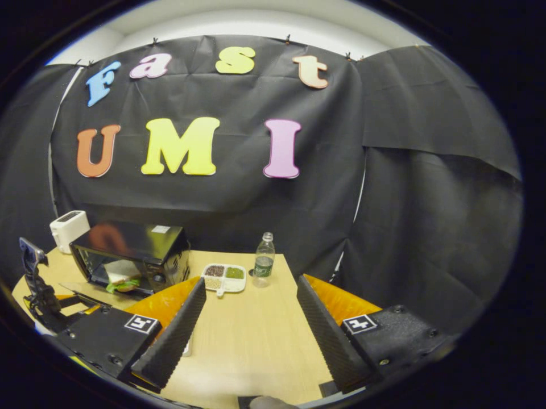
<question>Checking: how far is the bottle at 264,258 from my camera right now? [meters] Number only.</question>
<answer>0.548</answer>
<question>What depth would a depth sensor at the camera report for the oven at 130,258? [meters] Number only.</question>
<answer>0.316</answer>
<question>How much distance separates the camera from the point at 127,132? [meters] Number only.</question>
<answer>0.566</answer>
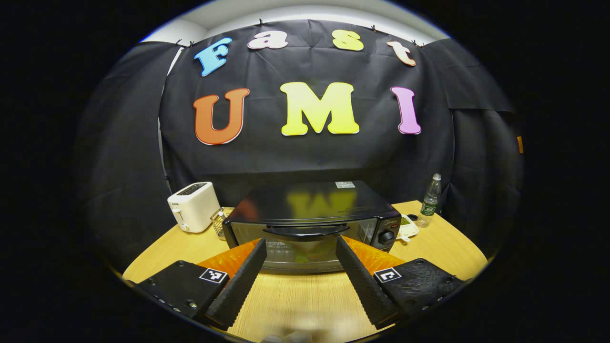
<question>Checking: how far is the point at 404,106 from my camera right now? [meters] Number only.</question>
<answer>0.540</answer>
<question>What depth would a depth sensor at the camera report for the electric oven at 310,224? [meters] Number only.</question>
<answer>0.216</answer>
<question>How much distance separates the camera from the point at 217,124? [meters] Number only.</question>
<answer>0.561</answer>
